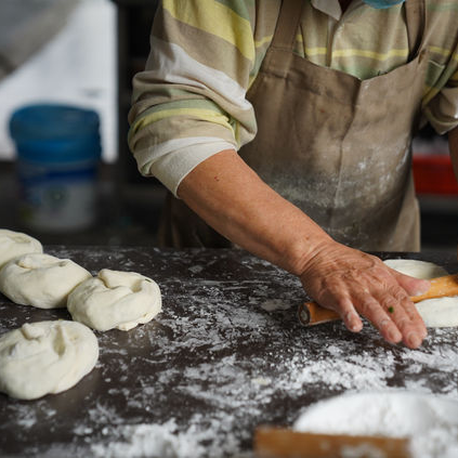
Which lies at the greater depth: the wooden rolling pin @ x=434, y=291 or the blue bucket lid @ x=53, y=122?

the blue bucket lid

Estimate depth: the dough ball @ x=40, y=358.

~1.24 m

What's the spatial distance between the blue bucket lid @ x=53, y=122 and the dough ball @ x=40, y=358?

~1.62 m

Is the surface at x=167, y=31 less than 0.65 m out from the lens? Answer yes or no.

no

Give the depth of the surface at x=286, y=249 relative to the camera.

~1.40 m

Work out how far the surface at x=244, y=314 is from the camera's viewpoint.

~1.41 m

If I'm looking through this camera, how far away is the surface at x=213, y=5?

~1.39 m

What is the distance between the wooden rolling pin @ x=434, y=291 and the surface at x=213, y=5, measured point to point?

~0.53 m

